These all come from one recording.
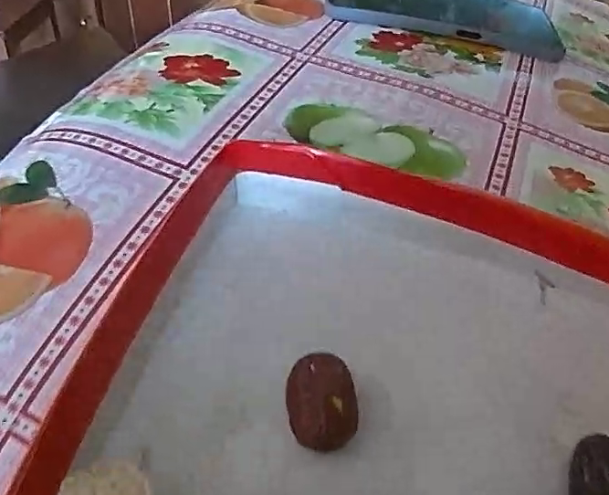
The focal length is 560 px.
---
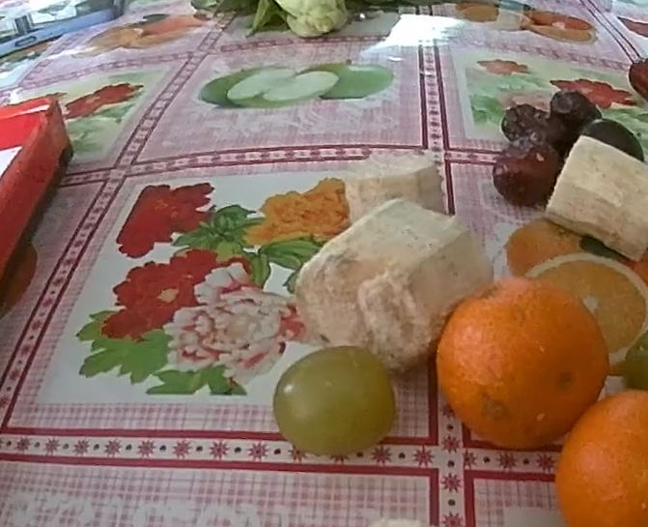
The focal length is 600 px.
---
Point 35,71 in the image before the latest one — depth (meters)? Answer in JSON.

{"estimate_m": 0.898}

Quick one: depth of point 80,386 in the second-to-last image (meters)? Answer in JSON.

{"estimate_m": 0.141}

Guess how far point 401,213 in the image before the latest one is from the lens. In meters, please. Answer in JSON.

{"estimate_m": 0.206}

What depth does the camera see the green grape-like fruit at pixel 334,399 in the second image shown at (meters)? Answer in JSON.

{"estimate_m": 0.116}

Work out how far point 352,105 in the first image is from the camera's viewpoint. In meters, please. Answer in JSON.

{"estimate_m": 0.280}

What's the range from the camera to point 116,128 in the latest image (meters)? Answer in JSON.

{"estimate_m": 0.257}

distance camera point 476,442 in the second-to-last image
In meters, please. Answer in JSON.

{"estimate_m": 0.158}

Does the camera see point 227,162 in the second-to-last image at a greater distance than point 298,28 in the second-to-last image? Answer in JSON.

{"estimate": false}

